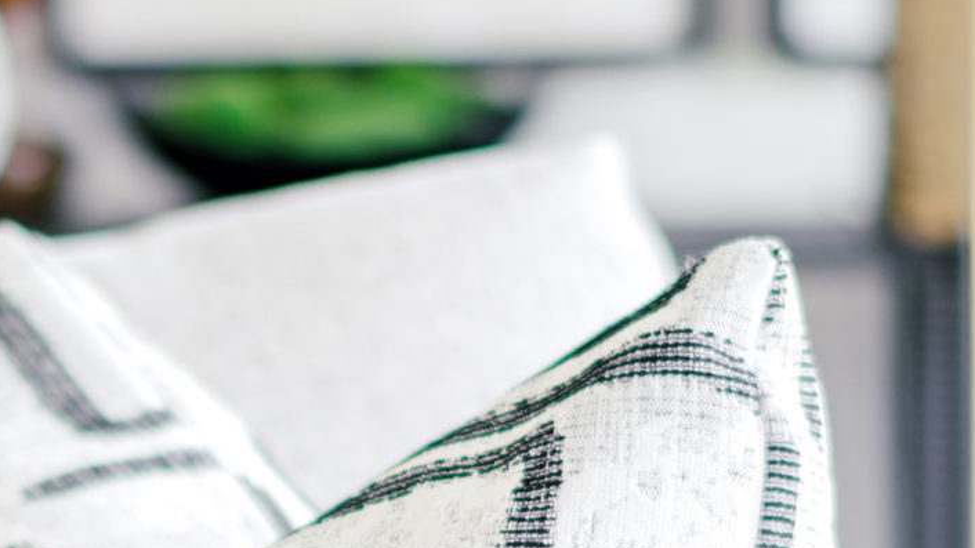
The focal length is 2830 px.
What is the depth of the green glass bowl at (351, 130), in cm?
213.1
